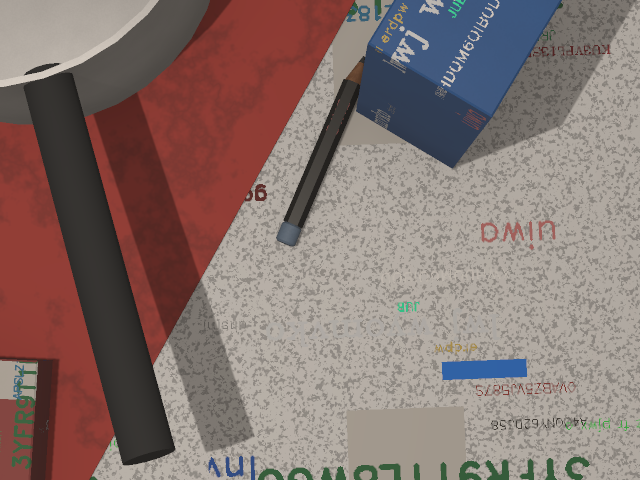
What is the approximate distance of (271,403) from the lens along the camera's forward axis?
69.3cm

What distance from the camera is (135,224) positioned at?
0.698 m

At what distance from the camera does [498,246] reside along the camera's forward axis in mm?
699

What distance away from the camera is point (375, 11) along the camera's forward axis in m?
0.708

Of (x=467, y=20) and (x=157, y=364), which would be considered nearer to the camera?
(x=467, y=20)

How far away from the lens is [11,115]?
2.194ft

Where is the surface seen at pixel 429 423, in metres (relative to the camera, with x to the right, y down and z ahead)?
(0.055, 0.092, 0.692)

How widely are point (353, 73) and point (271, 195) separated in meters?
0.074

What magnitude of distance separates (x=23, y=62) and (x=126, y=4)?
0.196ft

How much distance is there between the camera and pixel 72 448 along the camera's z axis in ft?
2.260

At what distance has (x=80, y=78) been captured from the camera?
2.015 ft

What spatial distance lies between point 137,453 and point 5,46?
25.5 centimetres

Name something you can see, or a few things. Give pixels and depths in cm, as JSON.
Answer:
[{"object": "pencil", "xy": [321, 157], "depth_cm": 69.3}]

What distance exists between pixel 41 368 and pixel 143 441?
0.135 metres

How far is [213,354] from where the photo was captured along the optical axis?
0.695 m

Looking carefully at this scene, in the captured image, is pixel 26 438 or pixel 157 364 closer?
pixel 26 438

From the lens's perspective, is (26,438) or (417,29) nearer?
(417,29)

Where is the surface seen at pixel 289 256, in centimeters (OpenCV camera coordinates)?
(-1.5, 0.8, 69.9)
